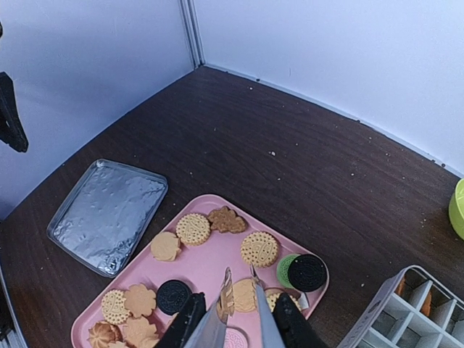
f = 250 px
**gripper needs to avoid the tan flower cookie @ (164,246) — move left or right?**
right

**Give the sideways direction in the photo in which the pink tray @ (200,266) must be moved to align with the gripper.**
right

**Looking at this image, would you say the brown cookie @ (225,220) sits more than 20 centimetres from the gripper's fingertips in a direct line? (yes/no)**
yes

